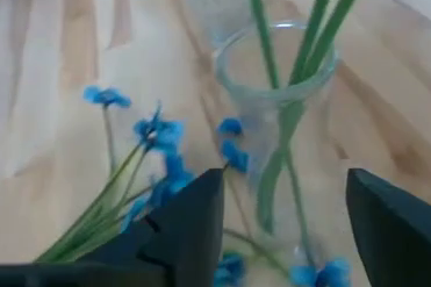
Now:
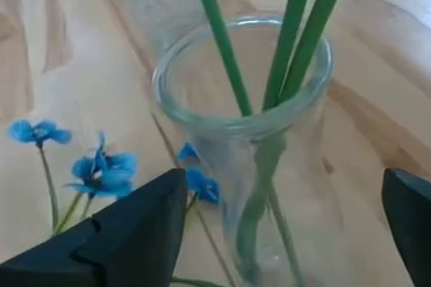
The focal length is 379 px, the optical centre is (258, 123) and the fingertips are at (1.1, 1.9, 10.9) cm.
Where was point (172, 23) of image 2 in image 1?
[224, 16]
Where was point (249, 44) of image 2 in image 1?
[284, 41]
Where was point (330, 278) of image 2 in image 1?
[329, 235]
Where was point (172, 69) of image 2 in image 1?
[226, 54]
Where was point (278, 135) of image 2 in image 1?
[297, 104]
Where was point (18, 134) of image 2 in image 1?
[90, 96]
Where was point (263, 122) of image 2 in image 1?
[287, 94]
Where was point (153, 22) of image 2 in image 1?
[208, 14]
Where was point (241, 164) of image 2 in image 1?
[268, 125]
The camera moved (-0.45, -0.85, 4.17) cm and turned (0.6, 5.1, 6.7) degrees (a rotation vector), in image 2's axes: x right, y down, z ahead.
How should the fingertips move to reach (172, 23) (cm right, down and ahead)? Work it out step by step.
Same point in image 1: (224, 16)
Lens distortion: small
Corrected for the turn = (224, 16) rotated by (-0.6, -5.1, -6.7) degrees = (178, 26)
Parallax in x = 178 - 172 = 6 px, too small to triangulate
Estimated depth: about 30.6 cm
Right of the camera = (x - centre x) * depth / focal length = (172 - 258) * 30.6 / 379 = -6.9 cm
Down from the camera = (y - centre y) * depth / focal length = (23 - 123) * 30.6 / 379 = -8.1 cm
Offset = (right, down, depth) - fingertips = (-6.9, -8.1, 30.6) - (1.1, 1.9, 10.9) = (-8.0, -10.0, 19.7) cm
Would the fingertips close on that exact spot? no
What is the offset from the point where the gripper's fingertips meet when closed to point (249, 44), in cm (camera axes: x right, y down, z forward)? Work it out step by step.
Same point in image 1: (284, 41)
Lens distortion: small
Corrected for the turn = (284, 41) rotated by (-0.6, -5.1, -6.7) degrees = (241, 45)
Parallax in x = 241 - 249 = -8 px, too small to triangulate
Estimated depth: about 11.5 cm
Right of the camera = (x - centre x) * depth / focal length = (249 - 258) * 11.5 / 379 = -0.3 cm
Down from the camera = (y - centre y) * depth / focal length = (44 - 123) * 11.5 / 379 = -2.4 cm
Offset = (right, down, depth) - fingertips = (-0.3, -2.4, 11.5) - (1.1, 1.9, 10.9) = (-1.4, -4.3, 0.6) cm
Would the fingertips close on that exact spot? no
